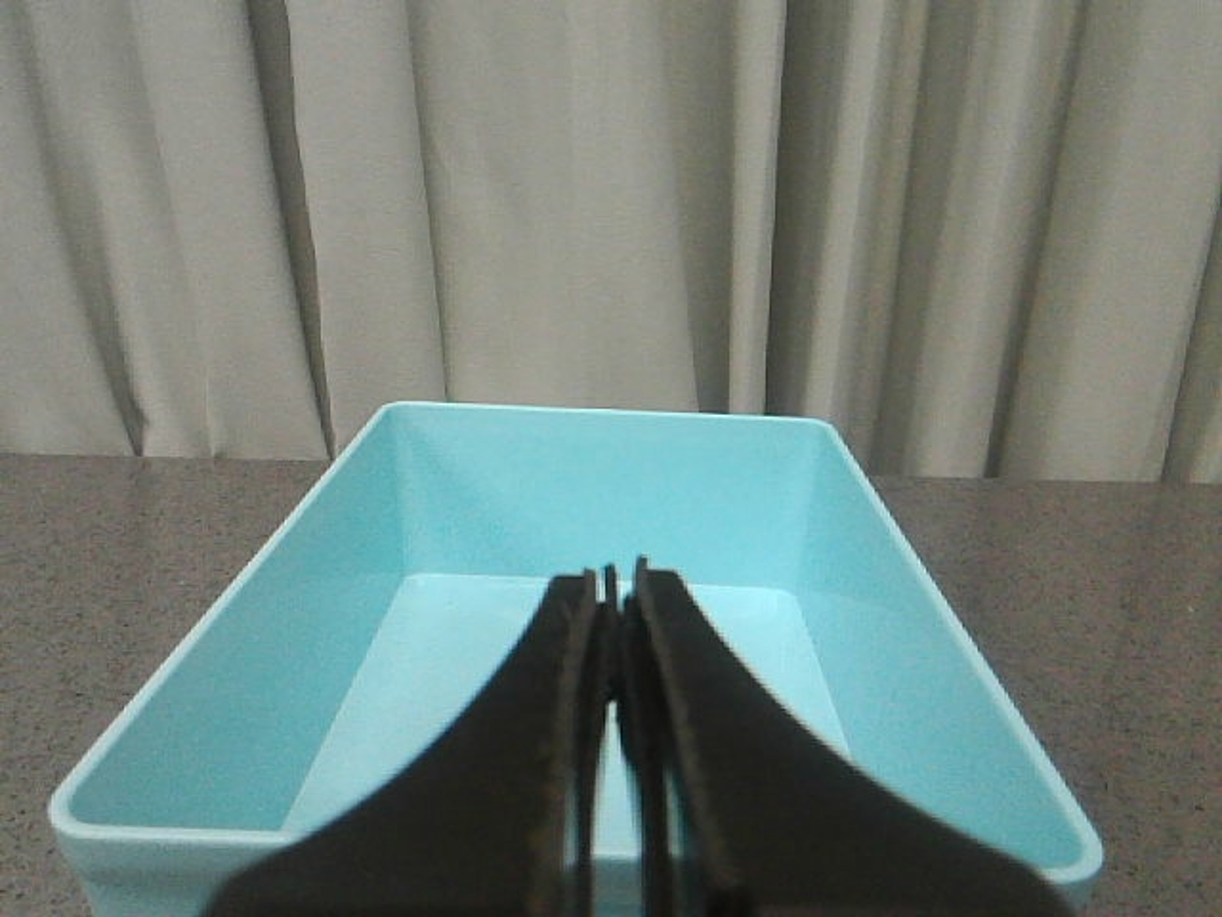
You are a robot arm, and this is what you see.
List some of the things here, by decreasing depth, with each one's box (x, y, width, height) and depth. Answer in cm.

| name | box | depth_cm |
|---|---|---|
| gray curtain | [0, 0, 1222, 481] | 65.7 |
| light blue plastic bin | [50, 403, 1052, 514] | 52.8 |

